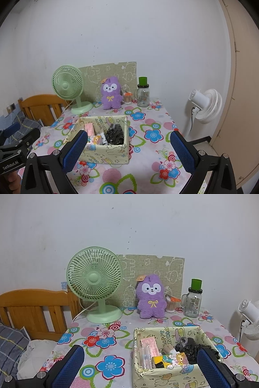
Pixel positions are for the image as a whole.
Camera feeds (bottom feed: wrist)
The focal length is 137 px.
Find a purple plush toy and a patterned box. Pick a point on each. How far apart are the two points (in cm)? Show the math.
Purple plush toy: pixel (151, 297), depth ≈ 62.8 cm
Patterned box: pixel (169, 383), depth ≈ 25.2 cm
Gap across the image ≈ 20.4 cm
Depth gap = 62.8 - 25.2 = 37.6 cm
Distance = sqrt(gap across the image^2 + depth gap^2) = sqrt(20.4^2 + 37.6^2) = 42.8 cm
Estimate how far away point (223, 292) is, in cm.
76.8
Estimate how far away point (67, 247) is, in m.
0.613
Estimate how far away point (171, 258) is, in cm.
68.1
